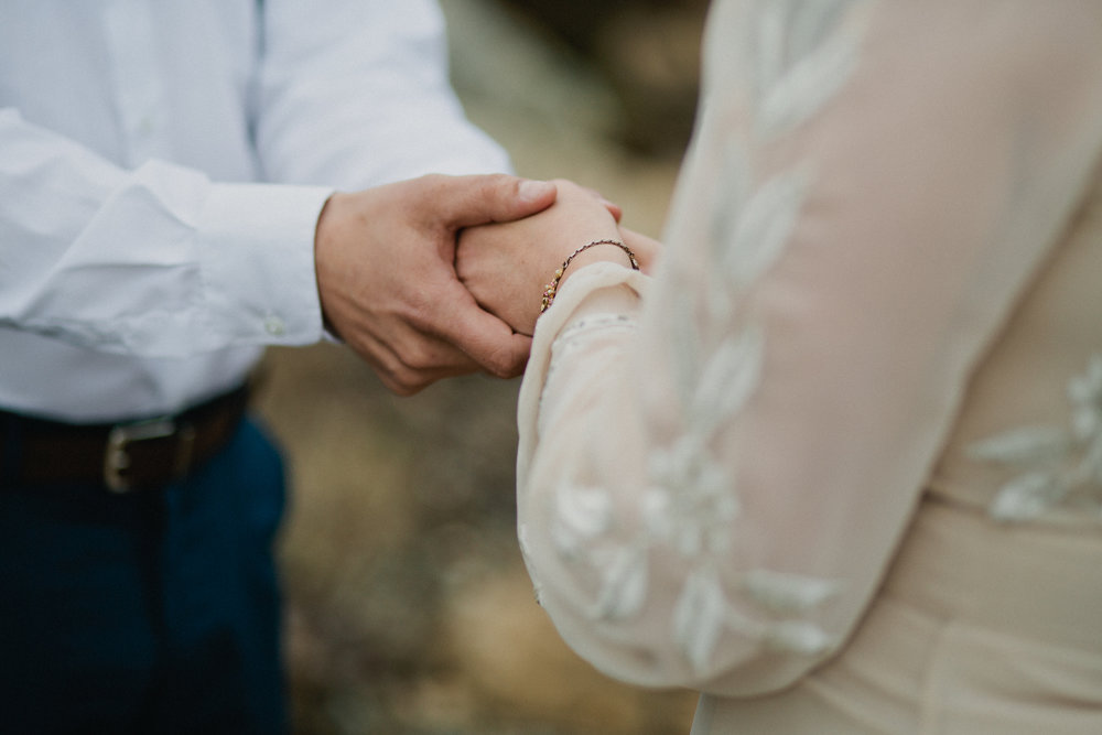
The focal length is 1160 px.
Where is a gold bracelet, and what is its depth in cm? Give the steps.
Pixel: (566, 262)
Opposite edges: (543, 290), (623, 244)
Size in pixels = sqrt((623 - 543)**2 + (290 - 244)**2) = 92 px
Actual size ~ 5.1 cm
Depth = focal length * actual size / size in pixels = 1160 * 5.1 / 92 = 64.3 cm
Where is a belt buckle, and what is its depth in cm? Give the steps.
Pixel: (142, 434)
Opposite edges: (104, 465), (192, 428)
Size in pixels = sqrt((192 - 104)**2 + (465 - 428)**2) = 95 px
Actual size ~ 6.3 cm
Depth = focal length * actual size / size in pixels = 1160 * 6.3 / 95 = 76.9 cm
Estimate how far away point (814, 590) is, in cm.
44.4
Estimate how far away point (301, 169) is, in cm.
82.9
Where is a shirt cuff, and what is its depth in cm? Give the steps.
Pixel: (262, 262)
Opposite edges: (258, 184), (267, 343)
Size in pixels = sqrt((267 - 258)**2 + (343 - 184)**2) = 159 px
Actual size ~ 9.6 cm
Depth = focal length * actual size / size in pixels = 1160 * 9.6 / 159 = 70.0 cm
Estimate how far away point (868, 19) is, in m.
0.395
